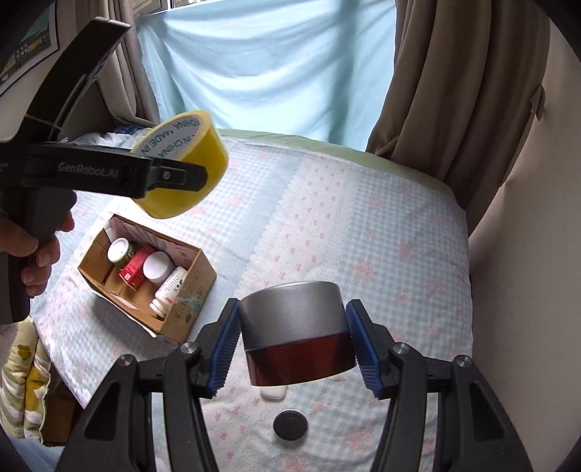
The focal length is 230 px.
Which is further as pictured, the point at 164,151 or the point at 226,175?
the point at 226,175

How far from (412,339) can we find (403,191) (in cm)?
39.8

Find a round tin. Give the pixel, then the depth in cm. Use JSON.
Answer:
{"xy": [296, 327], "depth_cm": 8.7}

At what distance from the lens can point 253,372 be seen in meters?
0.09

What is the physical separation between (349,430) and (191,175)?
0.41 meters

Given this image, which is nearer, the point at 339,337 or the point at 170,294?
the point at 339,337

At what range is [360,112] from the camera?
0.79 metres

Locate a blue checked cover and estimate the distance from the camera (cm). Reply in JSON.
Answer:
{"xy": [366, 216], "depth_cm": 52.4}

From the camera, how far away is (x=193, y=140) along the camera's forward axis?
0.14 m

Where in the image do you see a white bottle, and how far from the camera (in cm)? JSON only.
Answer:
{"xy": [167, 290], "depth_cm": 37.6}

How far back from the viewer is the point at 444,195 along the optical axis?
0.57 m

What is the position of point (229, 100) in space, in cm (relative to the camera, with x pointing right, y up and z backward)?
(-28.7, 64.0, -90.2)

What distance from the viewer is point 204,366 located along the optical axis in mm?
66

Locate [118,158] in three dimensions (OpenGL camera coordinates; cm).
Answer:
(-8.2, 3.8, -8.1)

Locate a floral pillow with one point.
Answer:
[30, 382]

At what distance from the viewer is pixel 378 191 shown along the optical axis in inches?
22.54

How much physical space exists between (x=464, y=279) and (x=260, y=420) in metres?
0.53

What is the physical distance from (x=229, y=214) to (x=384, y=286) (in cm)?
39.0

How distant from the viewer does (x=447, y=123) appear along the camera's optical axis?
1.646 feet

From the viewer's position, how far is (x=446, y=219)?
0.52m

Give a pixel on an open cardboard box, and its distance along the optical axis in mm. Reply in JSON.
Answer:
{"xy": [189, 286], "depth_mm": 350}
